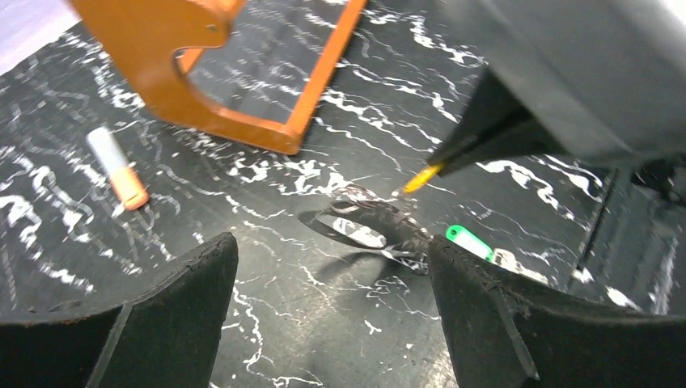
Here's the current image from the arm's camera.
The lateral move that lines the hand up with the orange-and-grey tube at (132, 193) is 20.6cm left.
Along the gripper's pointing direction, the orange-and-grey tube at (132, 193) lies ahead of the fingertips by 14.8cm.
